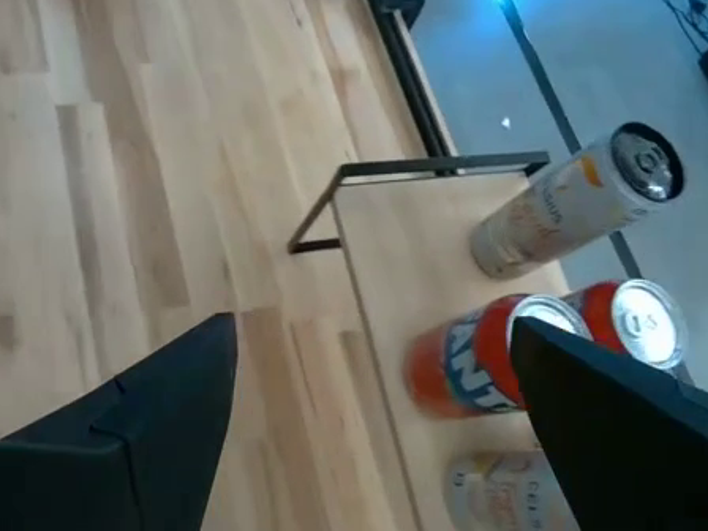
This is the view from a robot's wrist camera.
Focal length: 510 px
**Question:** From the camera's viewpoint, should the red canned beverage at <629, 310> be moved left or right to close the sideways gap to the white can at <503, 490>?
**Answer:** left

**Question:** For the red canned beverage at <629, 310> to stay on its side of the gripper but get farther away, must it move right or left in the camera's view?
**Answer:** right

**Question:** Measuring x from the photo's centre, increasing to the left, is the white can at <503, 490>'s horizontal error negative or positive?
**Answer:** negative

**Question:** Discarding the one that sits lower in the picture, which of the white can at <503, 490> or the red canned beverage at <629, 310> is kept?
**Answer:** the red canned beverage

